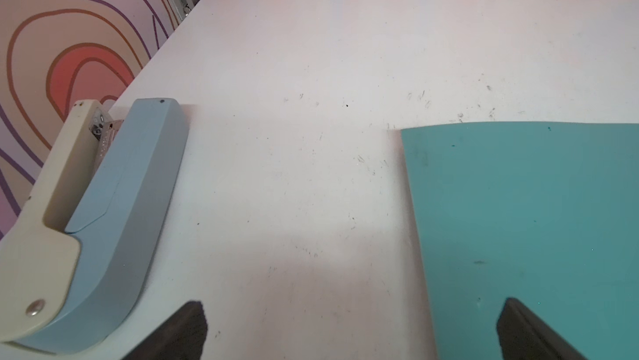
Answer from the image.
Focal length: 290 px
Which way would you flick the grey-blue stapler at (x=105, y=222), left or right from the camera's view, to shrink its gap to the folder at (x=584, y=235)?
Right.
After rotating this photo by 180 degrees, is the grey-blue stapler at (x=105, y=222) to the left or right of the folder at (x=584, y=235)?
Right.
